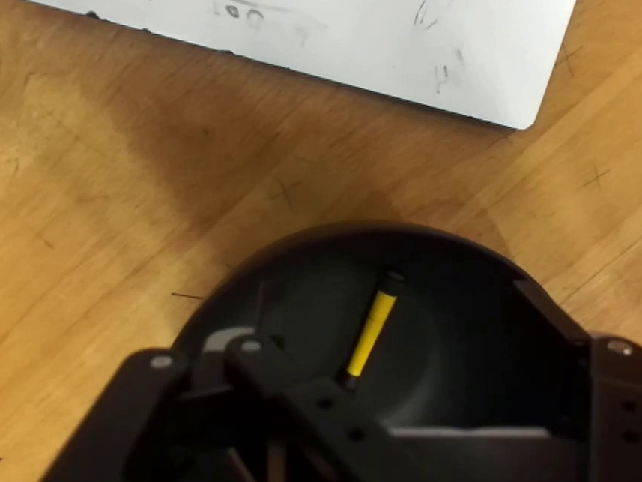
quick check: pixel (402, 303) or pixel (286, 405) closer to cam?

pixel (286, 405)

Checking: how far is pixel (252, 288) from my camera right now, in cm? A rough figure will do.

around 22 cm

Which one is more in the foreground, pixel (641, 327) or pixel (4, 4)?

pixel (4, 4)

